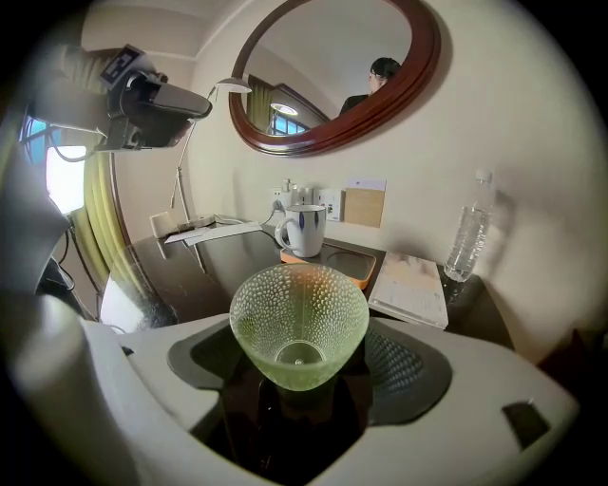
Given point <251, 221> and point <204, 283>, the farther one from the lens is point <251, 221>.
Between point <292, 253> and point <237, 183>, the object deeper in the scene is point <237, 183>.
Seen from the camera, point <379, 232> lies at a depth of 34.9 cm.
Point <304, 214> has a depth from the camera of 23.8 cm.
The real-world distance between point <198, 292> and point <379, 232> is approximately 41.9 cm.
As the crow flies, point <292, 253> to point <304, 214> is 9.4 cm.
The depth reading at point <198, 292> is 20.3 cm.
